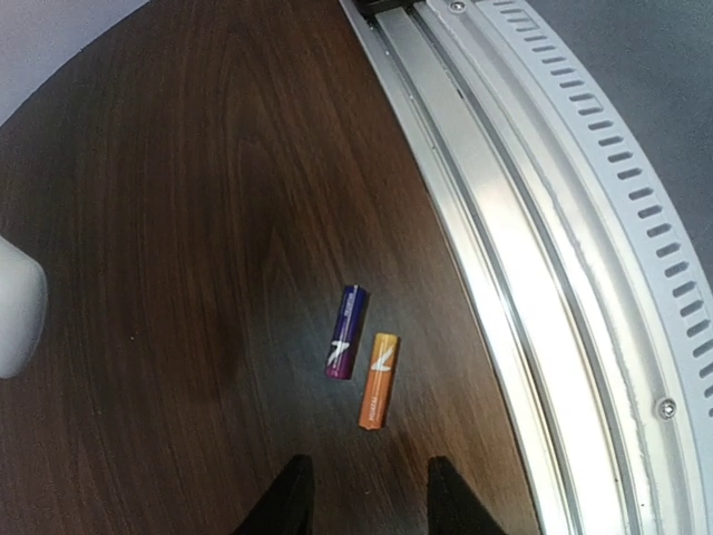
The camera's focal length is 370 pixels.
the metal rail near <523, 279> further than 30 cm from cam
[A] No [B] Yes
A
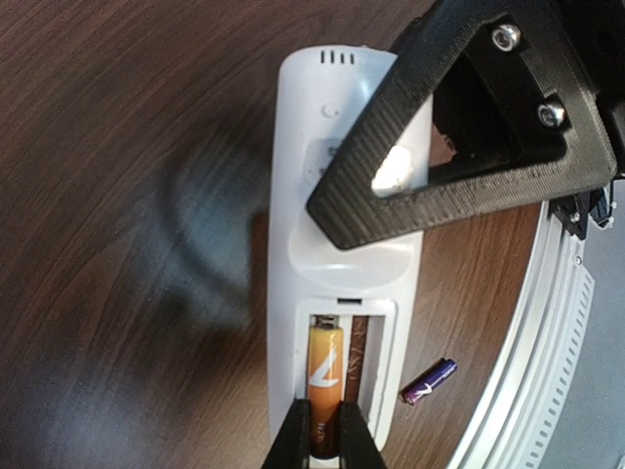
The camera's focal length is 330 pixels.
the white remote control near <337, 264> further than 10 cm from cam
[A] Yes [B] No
B
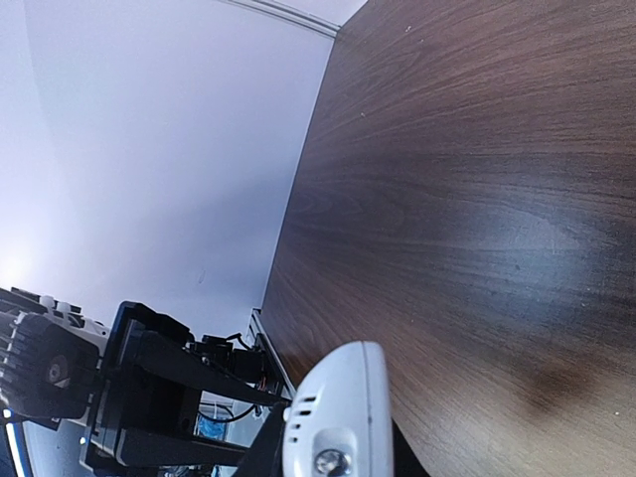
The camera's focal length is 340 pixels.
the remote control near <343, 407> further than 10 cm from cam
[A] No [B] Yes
A
